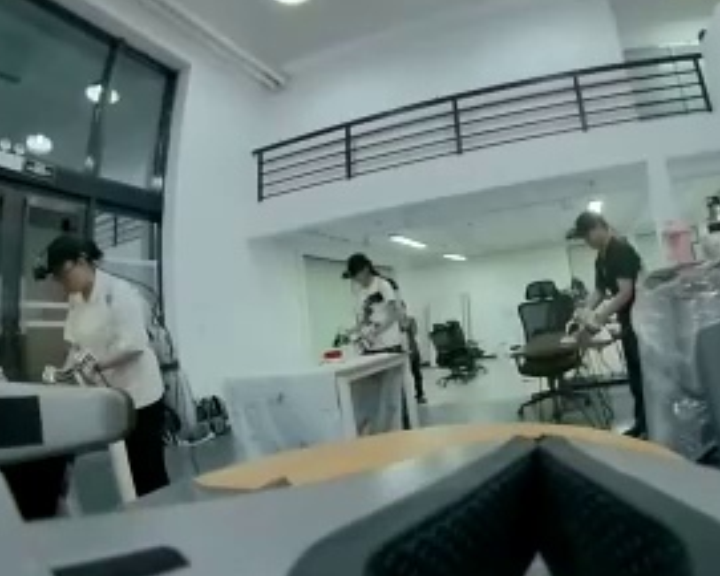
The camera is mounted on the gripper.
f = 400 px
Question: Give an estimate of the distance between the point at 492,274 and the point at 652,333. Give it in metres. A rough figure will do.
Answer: 7.4

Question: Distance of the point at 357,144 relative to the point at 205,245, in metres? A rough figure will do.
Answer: 2.3

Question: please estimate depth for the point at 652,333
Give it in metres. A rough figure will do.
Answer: 1.1

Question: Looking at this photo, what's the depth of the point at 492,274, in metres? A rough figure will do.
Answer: 8.2

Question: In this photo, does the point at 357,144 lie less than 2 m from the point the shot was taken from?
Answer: no

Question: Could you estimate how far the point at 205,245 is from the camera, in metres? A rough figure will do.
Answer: 5.3

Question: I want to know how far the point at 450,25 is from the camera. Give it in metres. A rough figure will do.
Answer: 4.7

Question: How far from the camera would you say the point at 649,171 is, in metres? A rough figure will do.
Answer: 3.2

